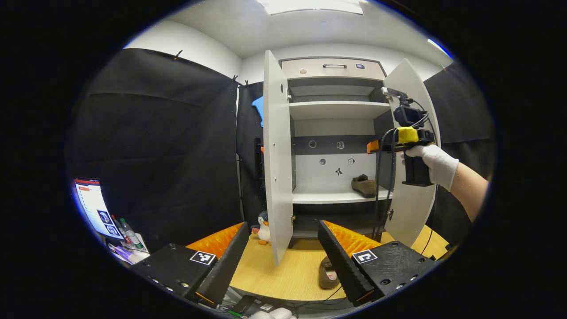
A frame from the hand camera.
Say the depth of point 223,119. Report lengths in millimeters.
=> Depth: 1008 mm.
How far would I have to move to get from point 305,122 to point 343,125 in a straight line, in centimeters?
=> Roughly 23.1 cm in a straight line.
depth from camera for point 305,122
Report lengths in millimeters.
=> Its depth is about 824 mm.
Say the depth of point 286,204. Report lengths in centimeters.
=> 45.9 cm.
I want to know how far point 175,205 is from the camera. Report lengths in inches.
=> Roughly 25.0 in from the viewpoint.
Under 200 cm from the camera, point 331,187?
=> Yes.
